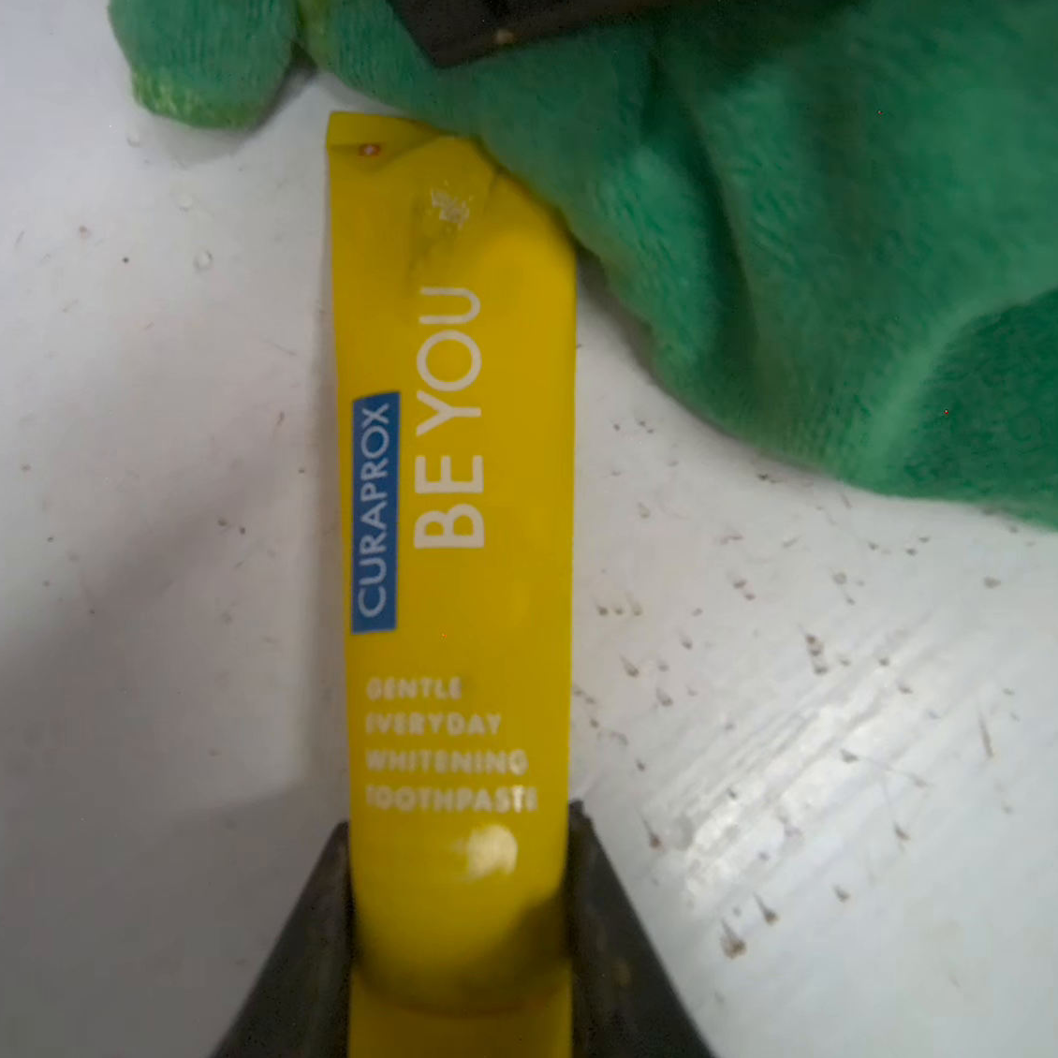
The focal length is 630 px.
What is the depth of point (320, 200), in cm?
11.1
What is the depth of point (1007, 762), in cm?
9.0
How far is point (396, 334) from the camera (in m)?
0.093
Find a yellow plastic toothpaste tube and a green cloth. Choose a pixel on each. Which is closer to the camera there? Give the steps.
Yellow plastic toothpaste tube: pixel (450, 252), depth: about 9.4 cm
Green cloth: pixel (962, 221), depth: about 6.2 cm
Depths: 6.2 < 9.4
Closer to the camera: green cloth
